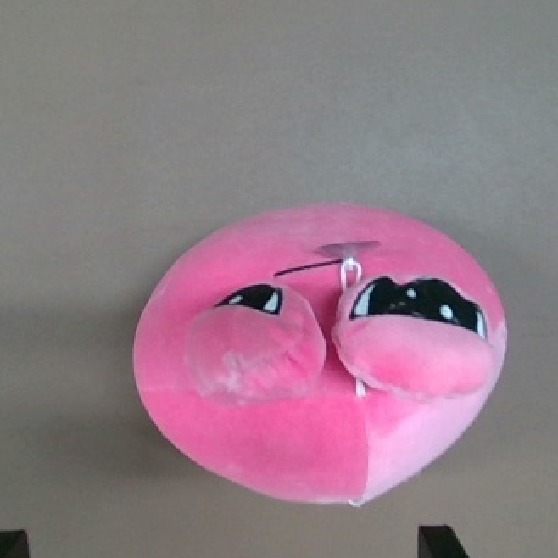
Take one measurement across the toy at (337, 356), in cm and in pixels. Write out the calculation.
Real size ≈ 15.0 cm
Edge pixels: (166, 275), (472, 420)
Apparent size = √((472 − 166)² + (420 − 275)²) = 339 px
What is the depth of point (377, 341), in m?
0.220
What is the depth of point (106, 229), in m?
0.404
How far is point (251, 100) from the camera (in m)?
0.391
